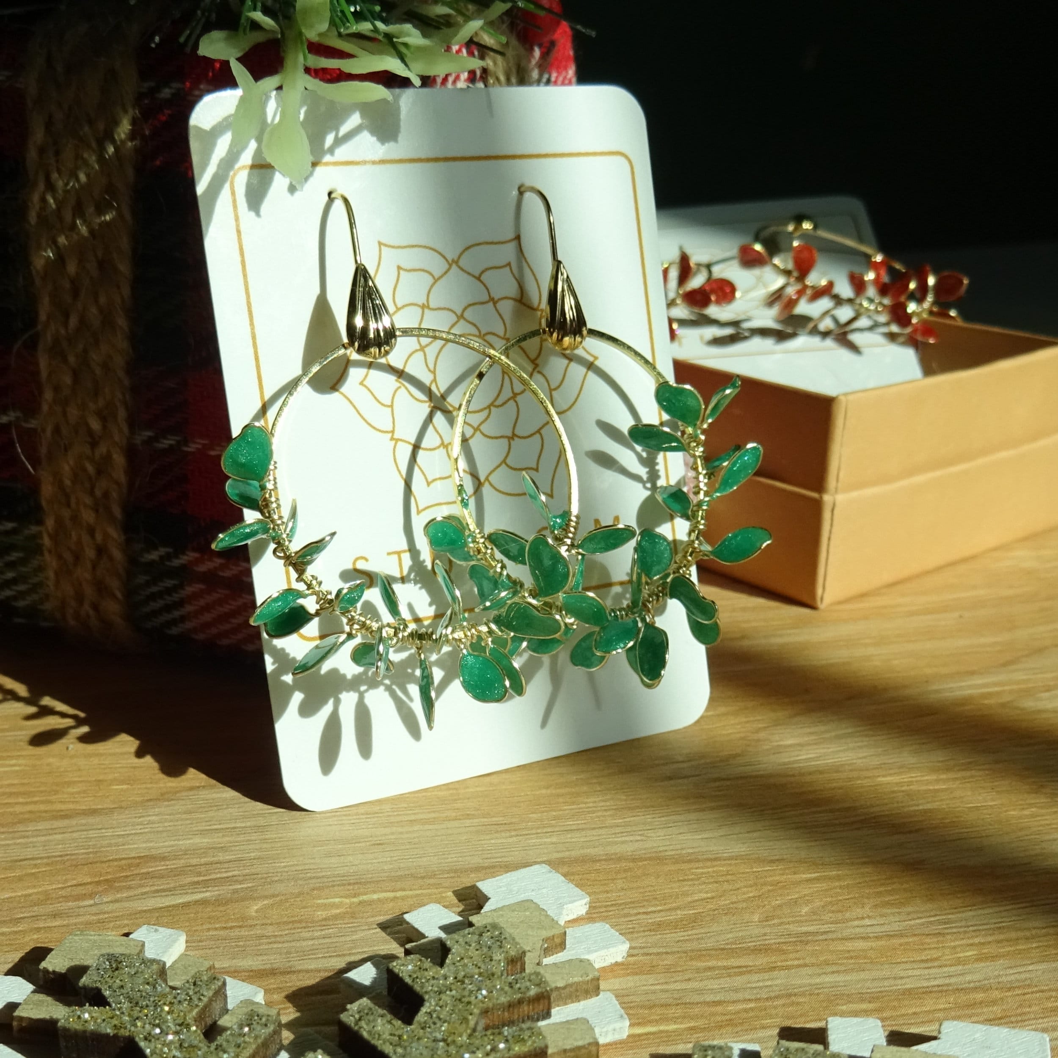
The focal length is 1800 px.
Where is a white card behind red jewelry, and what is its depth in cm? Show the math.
Position in the image: (392, 420)
Edge pixels: (428, 92), (455, 775)
Apparent size = √((455 - 428)² + (775 - 92)²) = 684 px
Actual size ≈ 9.3 cm
Distance = focal length × actual size / apparent size = 1800 × 9.3 / 684 = 24.5 cm
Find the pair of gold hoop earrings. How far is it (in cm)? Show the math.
Position in the image: (496, 552)
Edge pixels: (213, 544), (763, 531)
Apparent size = √((763 - 213)² + (544 - 531)²) = 550 px
Actual size ≈ 7.3 cm
Distance = focal length × actual size / apparent size = 1800 × 7.3 / 550 = 23.9 cm
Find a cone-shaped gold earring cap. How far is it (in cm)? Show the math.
Position in the image: (368, 318)
Edge pixels: (358, 263), (376, 359)
Apparent size = √((376 - 358)² + (359 - 263)²) = 98 px
Actual size ≈ 1.3 cm
Distance = focal length × actual size / apparent size = 1800 × 1.3 / 98 = 23.9 cm
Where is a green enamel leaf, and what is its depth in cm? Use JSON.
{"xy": [426, 692], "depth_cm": 23.1}
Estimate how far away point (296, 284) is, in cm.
23.6
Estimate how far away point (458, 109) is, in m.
0.244
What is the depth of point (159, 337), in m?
0.245
